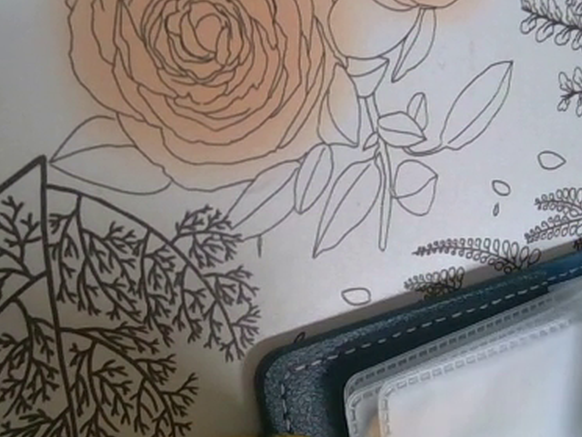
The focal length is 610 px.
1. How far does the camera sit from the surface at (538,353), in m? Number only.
0.111
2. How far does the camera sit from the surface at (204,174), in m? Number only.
0.086
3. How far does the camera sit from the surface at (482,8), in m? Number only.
0.107
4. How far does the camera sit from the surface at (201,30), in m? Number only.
0.084
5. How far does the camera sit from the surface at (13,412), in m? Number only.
0.076
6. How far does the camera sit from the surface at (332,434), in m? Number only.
0.095
